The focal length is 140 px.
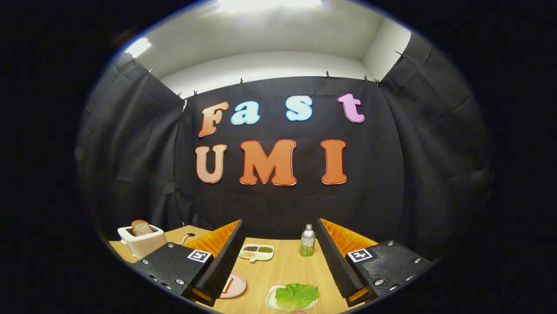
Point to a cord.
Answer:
(185, 237)

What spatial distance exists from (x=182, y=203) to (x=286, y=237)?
0.923m

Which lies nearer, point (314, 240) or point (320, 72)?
point (314, 240)

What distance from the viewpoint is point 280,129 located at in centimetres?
94.1

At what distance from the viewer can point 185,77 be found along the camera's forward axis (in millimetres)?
1613

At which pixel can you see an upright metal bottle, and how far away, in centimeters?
(307, 240), 49.5 centimeters

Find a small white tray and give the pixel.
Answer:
[270,301]

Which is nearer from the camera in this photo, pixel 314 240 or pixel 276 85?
pixel 314 240

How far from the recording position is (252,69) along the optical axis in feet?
4.713

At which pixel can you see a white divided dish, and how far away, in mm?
(256, 253), 523 mm

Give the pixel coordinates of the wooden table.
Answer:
(287,270)

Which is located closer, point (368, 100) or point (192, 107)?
point (368, 100)

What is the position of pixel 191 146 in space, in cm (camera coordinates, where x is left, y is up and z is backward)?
(79.4, 16.3, -106.2)

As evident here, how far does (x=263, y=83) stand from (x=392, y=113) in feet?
3.867

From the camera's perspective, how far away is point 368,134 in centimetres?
87.0

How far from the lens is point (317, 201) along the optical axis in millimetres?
821

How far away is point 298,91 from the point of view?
3.355 feet

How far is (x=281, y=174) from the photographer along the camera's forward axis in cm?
87.5

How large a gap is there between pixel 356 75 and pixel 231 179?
1921 millimetres

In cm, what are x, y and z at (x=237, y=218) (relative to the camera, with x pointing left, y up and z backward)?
(30.7, -44.1, -87.8)

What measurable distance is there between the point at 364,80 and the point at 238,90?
1.235m

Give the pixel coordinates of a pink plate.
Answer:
(237, 288)

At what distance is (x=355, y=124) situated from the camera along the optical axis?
89.7 centimetres
